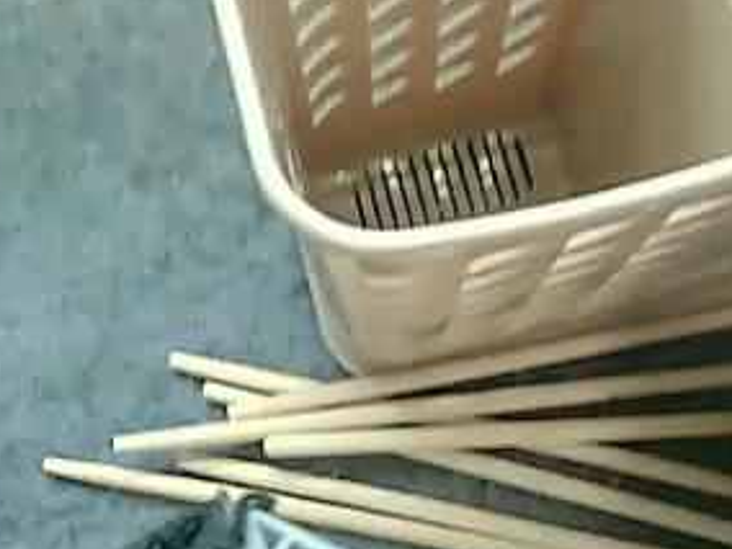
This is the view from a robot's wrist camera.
What's the distance from my viewpoint to the point at 132,372?
(a) 9.3 centimeters (b) 16.8 centimeters (c) 30.4 centimeters
(c) 30.4 centimeters
How far into the scene is the point at 478,238, counting from the camera?
(a) 15.7 centimeters (b) 8.8 centimeters (c) 27.8 centimeters
(a) 15.7 centimeters
I'd like the distance from the camera to the point at 76,359.
(a) 56.0 centimeters (b) 30.5 centimeters
(b) 30.5 centimeters
Please give distance of the point at 537,413 from the point at 76,359.
(a) 24.5 centimeters (b) 12.2 centimeters
(b) 12.2 centimeters
In three-dimensional space, how far apart are the point at 86,1 and the point at 132,372?
(a) 10.8 centimeters (b) 21.4 centimeters (c) 42.4 centimeters
(a) 10.8 centimeters
